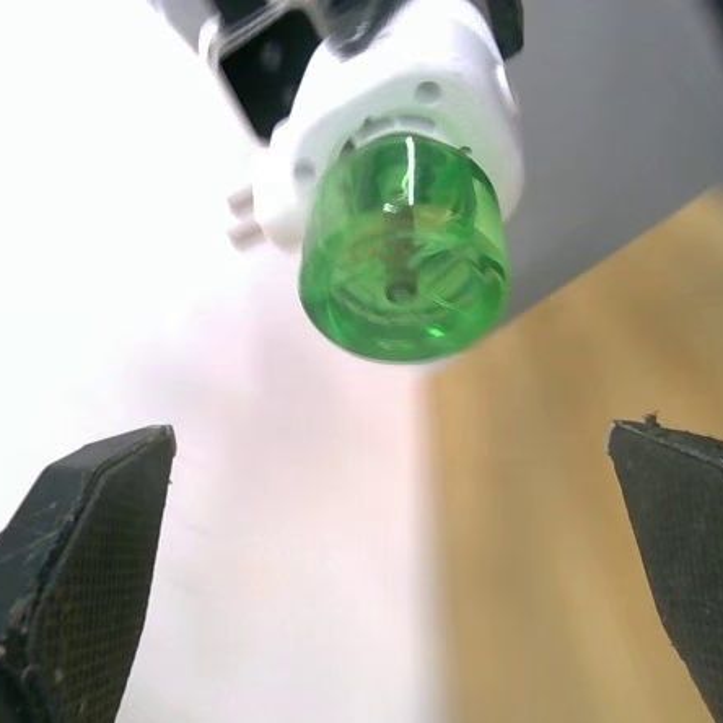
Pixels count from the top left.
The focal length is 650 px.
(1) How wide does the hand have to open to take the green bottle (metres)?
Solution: 0.04
